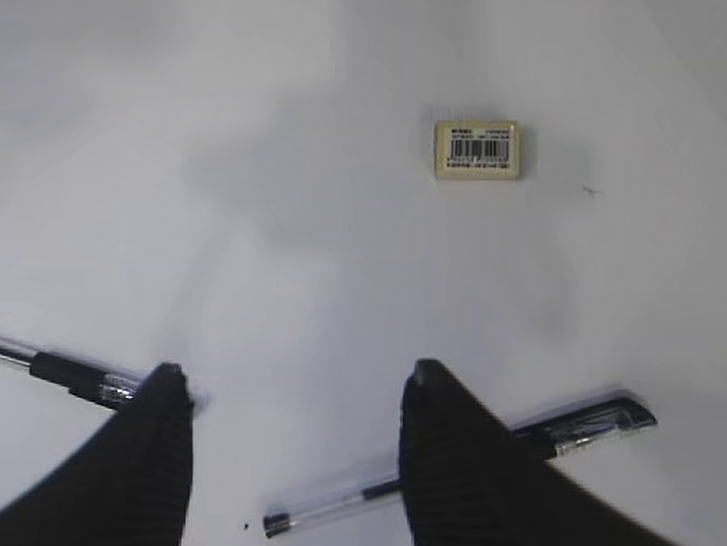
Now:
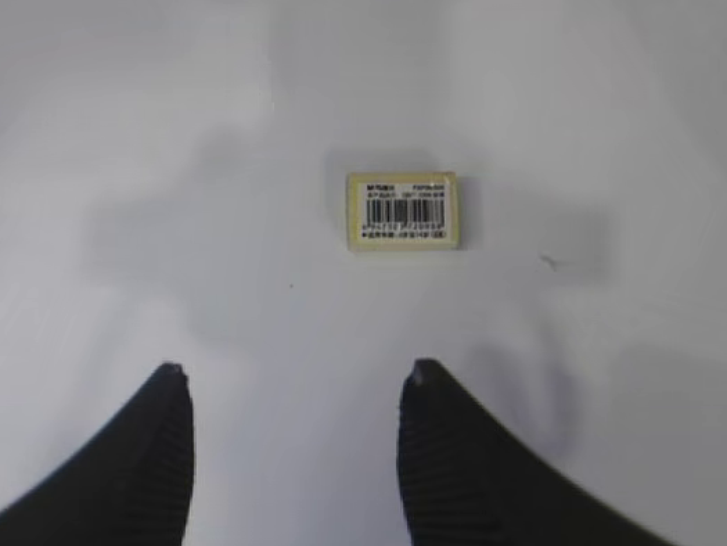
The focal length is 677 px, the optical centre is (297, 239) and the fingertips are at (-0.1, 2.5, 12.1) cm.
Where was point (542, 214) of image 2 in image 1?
[583, 154]
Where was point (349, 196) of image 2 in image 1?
[438, 137]
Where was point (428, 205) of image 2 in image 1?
[497, 145]
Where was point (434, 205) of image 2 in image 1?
[501, 145]
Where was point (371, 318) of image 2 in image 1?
[449, 228]
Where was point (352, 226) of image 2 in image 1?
[439, 158]
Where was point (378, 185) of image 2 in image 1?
[460, 129]
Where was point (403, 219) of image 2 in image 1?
[478, 154]
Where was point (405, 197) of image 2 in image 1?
[479, 138]
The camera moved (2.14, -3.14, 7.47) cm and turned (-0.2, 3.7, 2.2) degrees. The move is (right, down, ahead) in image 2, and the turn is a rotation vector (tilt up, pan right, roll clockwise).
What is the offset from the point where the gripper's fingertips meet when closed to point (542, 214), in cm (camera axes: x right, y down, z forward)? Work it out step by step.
Match in image 1: (583, 154)
Lens distortion: small
Without the rotation = (583, 154) rotated by (0.2, -3.7, -2.2) degrees = (530, 144)
Parallax in y = 144 − 214 = -70 px
Pixels from centre = 144 − 239 = -95 px
Depth = (focal length × move down − pixels from centre × move ahead) / parallax = (677 × (-3.14) − (-95) × 7.47) / (-70) = (-2125.78 − (-709.65)) / (-70) = -1416.13 / (-70) = 20.2 cm
Right of the camera = (x − centre x) × depth / focal length = (542 − 297) × 20.2 / 677 = 7.3 cm
Down from the camera = (y − centre y) × depth / focal length = (214 − 239) × 20.2 / 677 = -0.7 cm
From the fingertips = (right, down, depth) − fingertips = (7.3, -0.7, 20.2) − (-0.1, 2.5, 12.1) = (7.4, -3.2, 8.1) cm
Between the fingers? no
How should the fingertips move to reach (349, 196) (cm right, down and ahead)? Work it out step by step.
Match in image 1: (438, 137)
Lens distortion: small
Without the rotation = (438, 137) rotated by (0.2, -3.7, -2.2) degrees = (389, 131)
Parallax in y = 131 − 196 = -65 px
Pixels from centre = 131 − 239 = -108 px
Depth = (focal length × move down − pixels from centre × move ahead) / parallax = (677 × (-3.14) − (-108) × 7.47) / (-65) = (-2125.78 − (-806.76)) / (-65) = -1319.02 / (-65) = 20.3 cm
Right of the camera = (x − centre x) × depth / focal length = (349 − 297) × 20.3 / 677 = 1.6 cm
Down from the camera = (y − centre y) × depth / focal length = (196 − 239) × 20.3 / 677 = -1.3 cm
From the fingertips = (right, down, depth) − fingertips = (1.6, -1.3, 20.3) − (-0.1, 2.5, 12.1) = (1.7, -3.8, 8.2) cm
Between the fingers? no
